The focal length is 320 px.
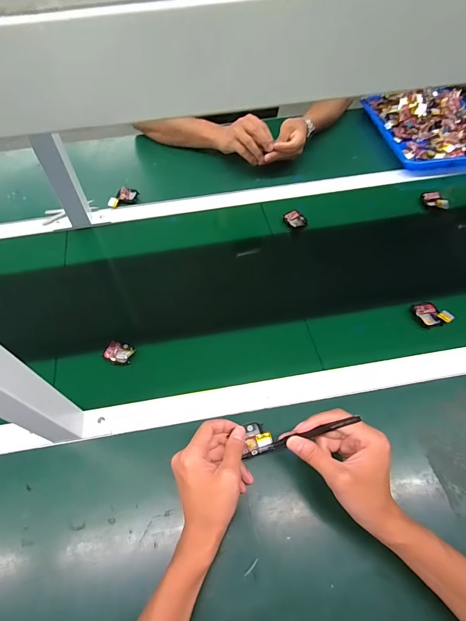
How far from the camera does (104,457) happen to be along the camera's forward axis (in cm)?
39.7

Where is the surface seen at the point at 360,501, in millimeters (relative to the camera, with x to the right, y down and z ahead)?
(128, 194, 313)

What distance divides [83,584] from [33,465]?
158mm

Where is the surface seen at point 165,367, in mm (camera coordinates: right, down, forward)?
(-140, 120, 633)

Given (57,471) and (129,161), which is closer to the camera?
(57,471)

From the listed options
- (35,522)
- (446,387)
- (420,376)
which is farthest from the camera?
(420,376)

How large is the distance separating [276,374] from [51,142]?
57.3 centimetres

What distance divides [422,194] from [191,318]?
0.618 meters

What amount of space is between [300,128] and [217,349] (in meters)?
0.510

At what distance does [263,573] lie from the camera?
33.6 centimetres

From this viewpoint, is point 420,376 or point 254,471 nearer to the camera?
point 254,471

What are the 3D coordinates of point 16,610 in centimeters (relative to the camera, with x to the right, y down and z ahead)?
(-23.7, 32.9, 30.2)

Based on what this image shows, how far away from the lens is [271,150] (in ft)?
2.339

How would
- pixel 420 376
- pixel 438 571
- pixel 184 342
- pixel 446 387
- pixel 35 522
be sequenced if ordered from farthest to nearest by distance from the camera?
1. pixel 420 376
2. pixel 184 342
3. pixel 446 387
4. pixel 35 522
5. pixel 438 571

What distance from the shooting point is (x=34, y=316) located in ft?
2.289

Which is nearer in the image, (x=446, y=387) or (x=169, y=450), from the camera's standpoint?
(x=169, y=450)

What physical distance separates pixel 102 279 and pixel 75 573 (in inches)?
24.96

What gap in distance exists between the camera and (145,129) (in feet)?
2.694

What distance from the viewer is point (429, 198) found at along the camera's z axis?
0.708 meters

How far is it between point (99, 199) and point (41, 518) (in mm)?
602

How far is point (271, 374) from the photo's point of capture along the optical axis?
0.650 m

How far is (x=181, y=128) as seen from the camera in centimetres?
79.5

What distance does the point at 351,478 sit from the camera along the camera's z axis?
0.313 meters
